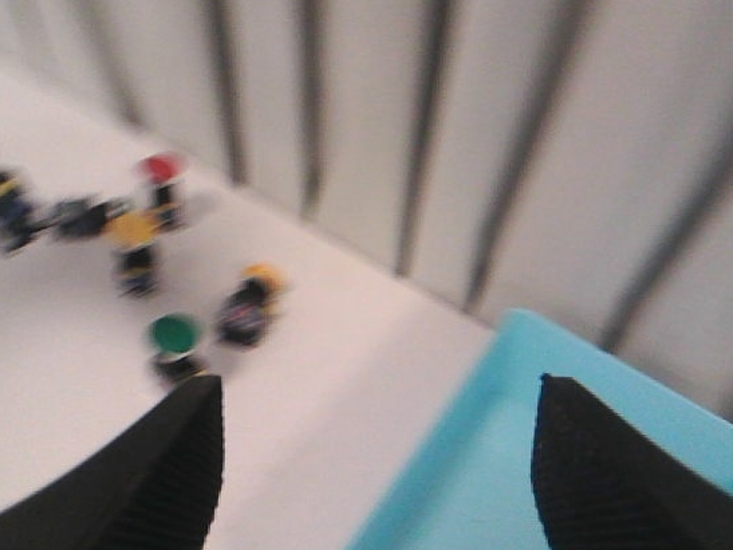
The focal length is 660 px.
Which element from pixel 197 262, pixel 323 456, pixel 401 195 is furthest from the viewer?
pixel 197 262

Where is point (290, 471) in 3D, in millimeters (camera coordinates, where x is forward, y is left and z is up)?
(523, 60, -154)

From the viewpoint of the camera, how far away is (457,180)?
55.9 centimetres

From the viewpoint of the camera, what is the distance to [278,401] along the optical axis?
565 mm

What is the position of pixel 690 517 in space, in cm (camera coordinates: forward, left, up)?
(7.2, -3.5, -2.6)

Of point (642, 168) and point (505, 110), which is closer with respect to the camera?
point (642, 168)

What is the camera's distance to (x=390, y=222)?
0.65m

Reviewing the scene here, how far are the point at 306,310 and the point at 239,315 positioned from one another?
0.08 m

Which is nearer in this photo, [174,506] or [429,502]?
[174,506]

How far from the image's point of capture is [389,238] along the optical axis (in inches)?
26.21

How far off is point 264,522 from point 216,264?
10.63 inches

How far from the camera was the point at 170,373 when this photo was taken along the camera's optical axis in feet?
1.73

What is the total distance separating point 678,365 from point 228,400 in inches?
14.82

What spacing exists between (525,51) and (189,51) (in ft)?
1.17

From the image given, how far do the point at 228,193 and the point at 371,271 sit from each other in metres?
0.19

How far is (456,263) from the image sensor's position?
2.066 ft

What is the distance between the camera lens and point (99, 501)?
0.07 meters

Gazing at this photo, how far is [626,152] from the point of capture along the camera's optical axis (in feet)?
1.49

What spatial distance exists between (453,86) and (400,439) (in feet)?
0.95

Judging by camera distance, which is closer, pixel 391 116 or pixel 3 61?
pixel 391 116

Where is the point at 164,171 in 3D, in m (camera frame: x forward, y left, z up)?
(0.647, 0.197, 0.101)

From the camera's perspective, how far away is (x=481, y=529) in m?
0.51

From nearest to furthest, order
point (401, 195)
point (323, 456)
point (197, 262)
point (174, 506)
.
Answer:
point (174, 506)
point (323, 456)
point (401, 195)
point (197, 262)
